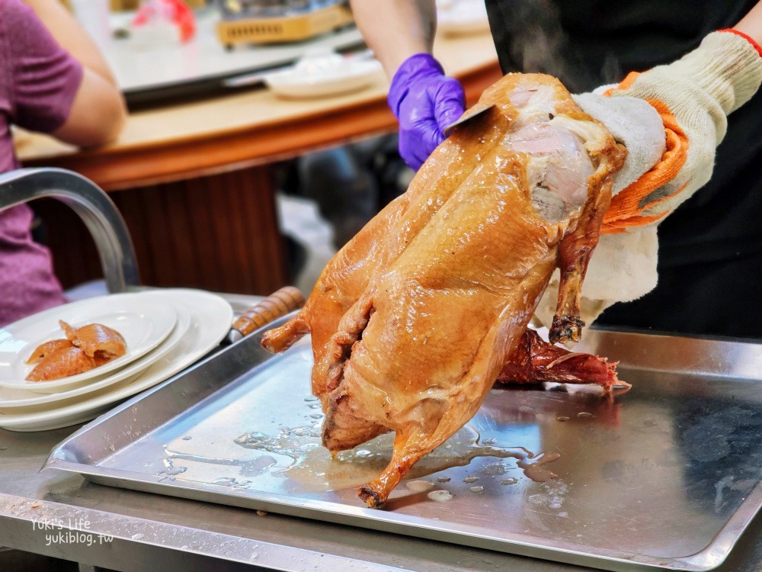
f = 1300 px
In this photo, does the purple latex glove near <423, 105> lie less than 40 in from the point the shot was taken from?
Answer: No.
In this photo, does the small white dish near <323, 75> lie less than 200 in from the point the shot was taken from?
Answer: Yes.
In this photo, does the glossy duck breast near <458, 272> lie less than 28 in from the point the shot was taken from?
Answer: No.
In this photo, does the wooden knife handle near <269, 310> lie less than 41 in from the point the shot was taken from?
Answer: No.
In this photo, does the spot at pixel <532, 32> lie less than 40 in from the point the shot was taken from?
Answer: No.
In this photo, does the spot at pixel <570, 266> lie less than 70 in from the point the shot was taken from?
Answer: Yes.
